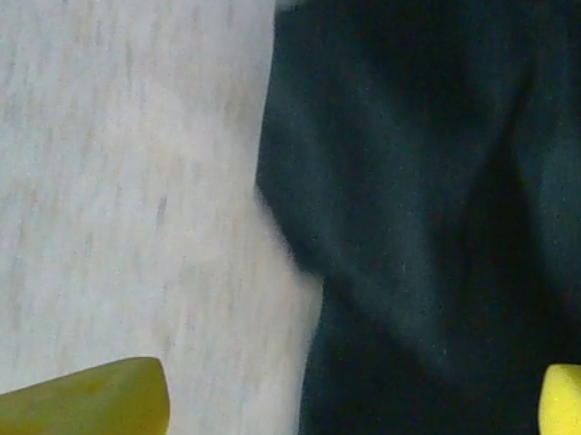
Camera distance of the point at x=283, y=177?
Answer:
Around 23.9 cm
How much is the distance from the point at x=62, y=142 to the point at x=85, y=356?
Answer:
Around 8.7 cm
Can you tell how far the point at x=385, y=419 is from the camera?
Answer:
Around 23.9 cm
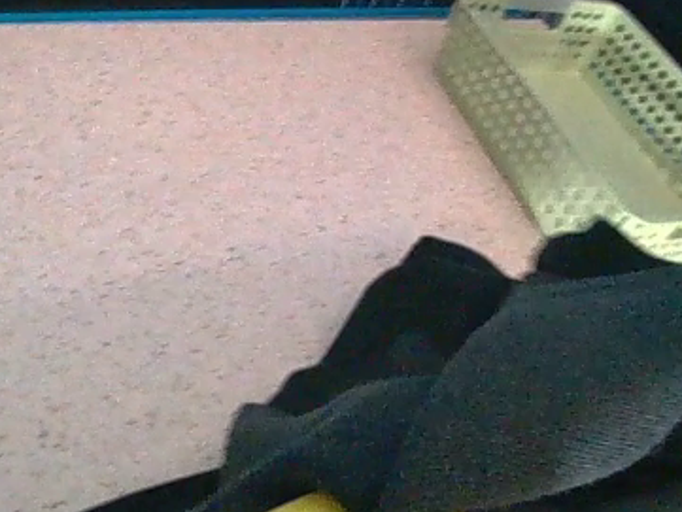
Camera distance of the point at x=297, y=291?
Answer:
Around 48.7 cm
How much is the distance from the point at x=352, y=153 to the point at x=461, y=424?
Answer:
Around 51.8 cm
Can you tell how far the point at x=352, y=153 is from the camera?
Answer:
Around 59.7 cm
